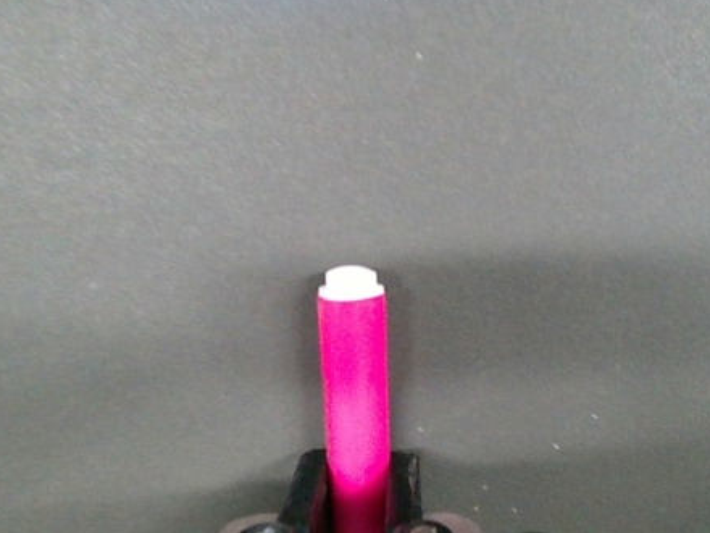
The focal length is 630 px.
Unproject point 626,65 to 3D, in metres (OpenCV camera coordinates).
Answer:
(0.066, -0.049, 0.148)

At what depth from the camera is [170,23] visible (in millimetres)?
146

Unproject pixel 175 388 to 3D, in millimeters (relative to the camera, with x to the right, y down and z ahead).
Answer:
(-44, 30, 155)

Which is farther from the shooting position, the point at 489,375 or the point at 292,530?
the point at 489,375

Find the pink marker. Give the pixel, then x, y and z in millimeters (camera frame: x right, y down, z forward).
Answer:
(357, 380), at (1, 26, 141)

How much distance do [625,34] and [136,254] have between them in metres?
0.128

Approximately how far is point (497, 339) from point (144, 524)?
0.327 ft

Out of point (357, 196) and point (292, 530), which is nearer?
point (292, 530)

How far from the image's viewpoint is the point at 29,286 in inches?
5.98

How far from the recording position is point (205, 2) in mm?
146

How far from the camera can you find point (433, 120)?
14.9 centimetres

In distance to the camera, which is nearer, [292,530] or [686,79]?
[292,530]

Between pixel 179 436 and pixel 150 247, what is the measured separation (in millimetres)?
47

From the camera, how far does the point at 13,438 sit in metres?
0.156

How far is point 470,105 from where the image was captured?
14.9 centimetres

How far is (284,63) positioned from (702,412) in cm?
13.8

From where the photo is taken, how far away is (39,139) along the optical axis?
0.148 metres

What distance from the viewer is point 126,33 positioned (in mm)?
146
